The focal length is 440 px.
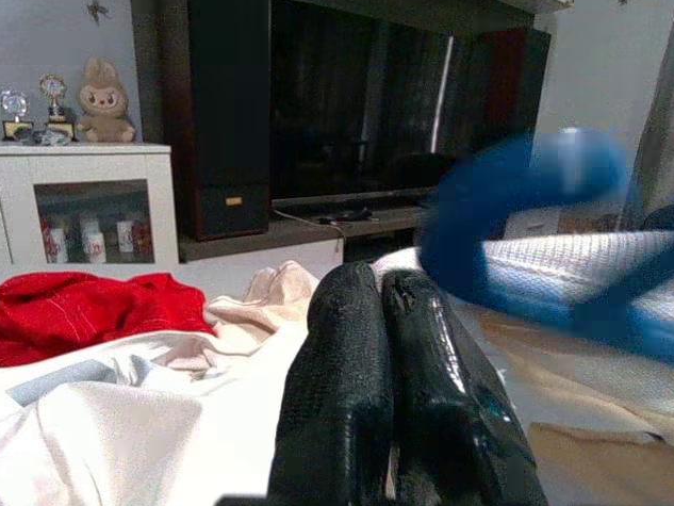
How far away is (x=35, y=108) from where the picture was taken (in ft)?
3.739

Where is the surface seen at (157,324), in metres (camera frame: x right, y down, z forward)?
(-0.182, 0.072, 0.439)

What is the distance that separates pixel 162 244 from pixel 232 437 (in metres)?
1.015

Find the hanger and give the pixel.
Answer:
(508,200)

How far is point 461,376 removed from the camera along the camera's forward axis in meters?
0.061

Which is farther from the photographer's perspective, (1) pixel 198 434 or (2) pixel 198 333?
(2) pixel 198 333

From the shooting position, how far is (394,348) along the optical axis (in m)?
0.069

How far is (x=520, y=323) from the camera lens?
97mm

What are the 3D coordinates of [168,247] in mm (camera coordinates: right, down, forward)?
(-445, -14, 1150)

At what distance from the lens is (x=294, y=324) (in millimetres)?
354

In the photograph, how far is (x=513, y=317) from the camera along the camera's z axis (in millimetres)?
96

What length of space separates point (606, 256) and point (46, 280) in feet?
1.686

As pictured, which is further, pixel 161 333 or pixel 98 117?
pixel 98 117

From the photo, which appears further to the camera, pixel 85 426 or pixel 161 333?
pixel 161 333

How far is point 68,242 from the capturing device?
3.527 feet

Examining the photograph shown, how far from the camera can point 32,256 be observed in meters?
0.969

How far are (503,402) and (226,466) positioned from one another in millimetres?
177

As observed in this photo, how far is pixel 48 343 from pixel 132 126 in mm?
1082
